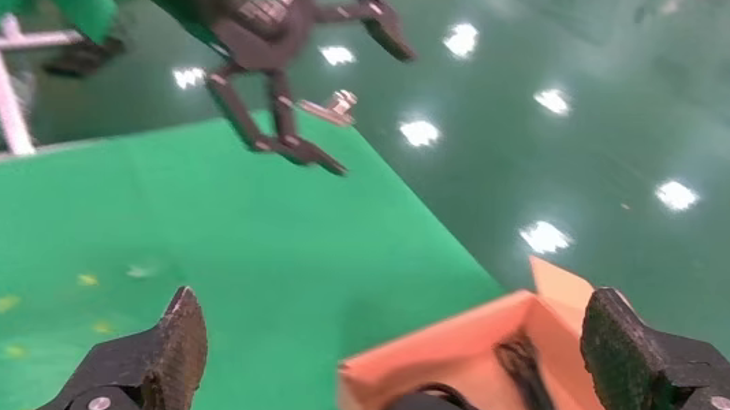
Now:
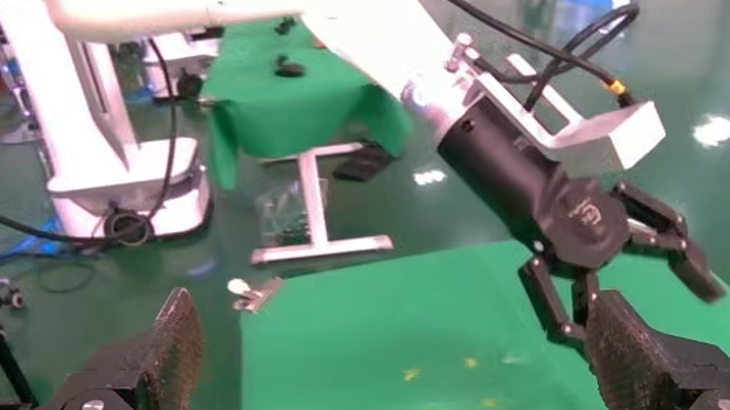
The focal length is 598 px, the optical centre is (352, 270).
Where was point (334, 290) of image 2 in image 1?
out of view
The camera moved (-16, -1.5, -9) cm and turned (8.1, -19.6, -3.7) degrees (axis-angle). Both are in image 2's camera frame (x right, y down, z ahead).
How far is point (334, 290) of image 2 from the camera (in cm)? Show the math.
In image 1: out of view, so can't triangulate
Depth ≈ 74.6 cm
